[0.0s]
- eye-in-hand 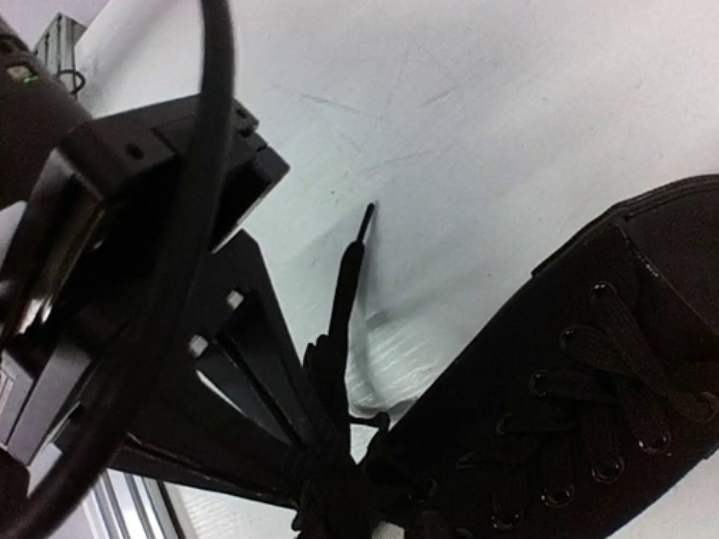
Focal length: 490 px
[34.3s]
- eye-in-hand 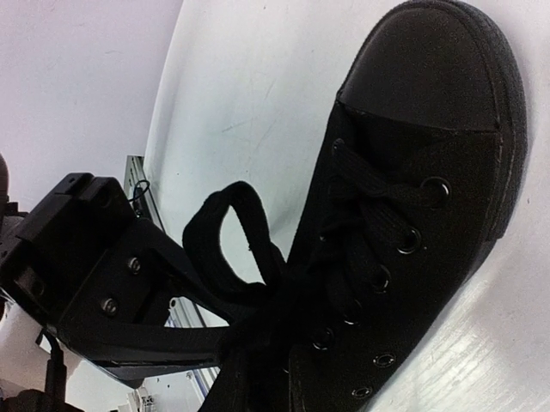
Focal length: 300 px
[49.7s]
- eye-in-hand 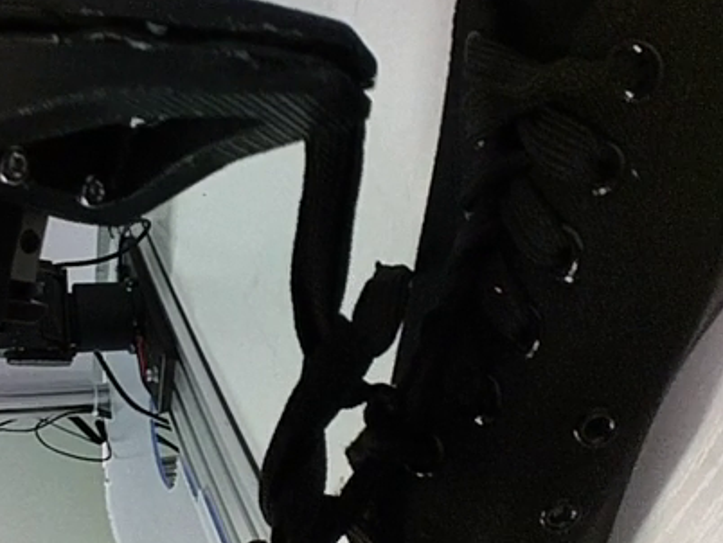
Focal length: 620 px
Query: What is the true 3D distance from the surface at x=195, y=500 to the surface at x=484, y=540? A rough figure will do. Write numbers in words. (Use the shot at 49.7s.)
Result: fourteen inches
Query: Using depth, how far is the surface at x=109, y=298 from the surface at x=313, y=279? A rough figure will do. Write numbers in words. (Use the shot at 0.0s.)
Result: six inches
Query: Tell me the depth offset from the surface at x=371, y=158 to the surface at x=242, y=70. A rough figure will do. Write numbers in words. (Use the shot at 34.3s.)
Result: six inches
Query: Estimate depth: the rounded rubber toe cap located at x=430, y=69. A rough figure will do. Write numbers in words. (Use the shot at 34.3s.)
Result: three inches
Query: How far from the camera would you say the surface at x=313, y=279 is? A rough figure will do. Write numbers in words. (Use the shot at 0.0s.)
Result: nine inches
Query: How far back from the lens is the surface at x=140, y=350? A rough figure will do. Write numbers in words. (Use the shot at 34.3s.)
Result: four inches
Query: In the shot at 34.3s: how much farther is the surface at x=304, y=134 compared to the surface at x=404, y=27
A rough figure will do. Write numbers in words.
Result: four inches
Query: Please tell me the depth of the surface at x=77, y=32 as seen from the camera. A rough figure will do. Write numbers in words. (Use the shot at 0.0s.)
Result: eighteen inches
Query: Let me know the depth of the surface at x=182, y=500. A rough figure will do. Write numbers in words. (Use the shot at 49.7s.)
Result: eighteen inches
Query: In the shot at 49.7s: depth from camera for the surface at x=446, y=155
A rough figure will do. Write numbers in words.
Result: six inches
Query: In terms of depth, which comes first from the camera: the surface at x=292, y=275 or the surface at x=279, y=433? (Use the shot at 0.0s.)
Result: the surface at x=279, y=433
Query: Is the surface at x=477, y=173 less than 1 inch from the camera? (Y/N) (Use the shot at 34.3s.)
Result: N
